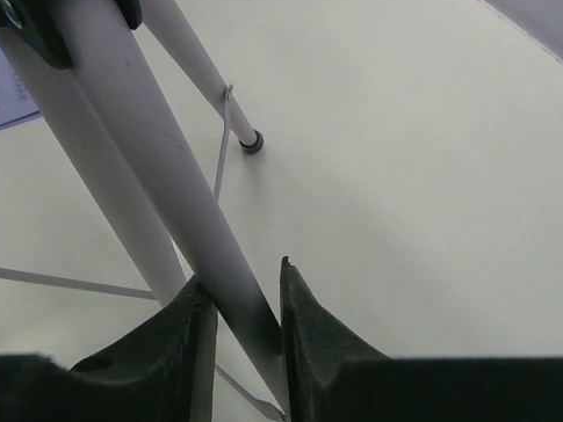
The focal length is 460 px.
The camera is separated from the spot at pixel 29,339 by 31 centimeters.
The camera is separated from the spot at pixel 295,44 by 46 centimeters.
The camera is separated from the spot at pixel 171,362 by 8 centimeters.
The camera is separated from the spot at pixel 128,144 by 9 centimeters.
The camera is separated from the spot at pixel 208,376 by 12 centimeters.
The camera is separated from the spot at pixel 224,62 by 45 centimeters.
